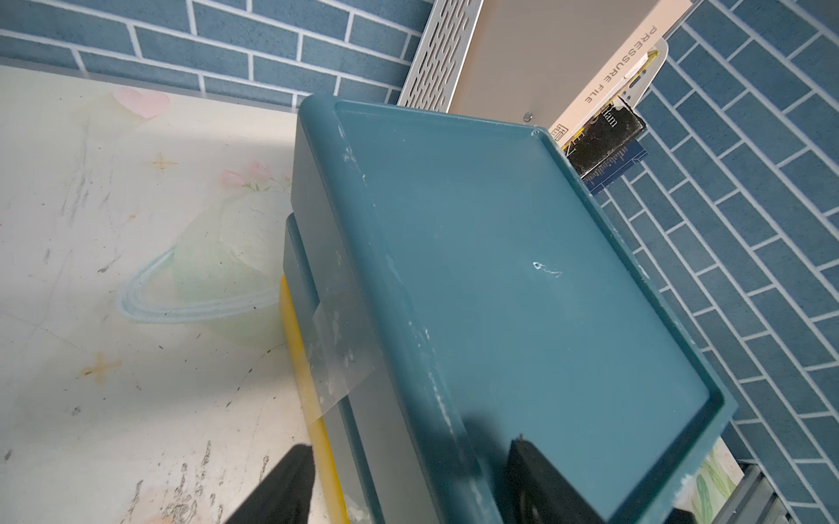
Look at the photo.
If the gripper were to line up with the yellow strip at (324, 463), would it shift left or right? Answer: left
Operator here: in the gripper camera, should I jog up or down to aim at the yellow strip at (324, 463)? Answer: down
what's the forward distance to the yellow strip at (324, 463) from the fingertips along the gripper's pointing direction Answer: 87 mm
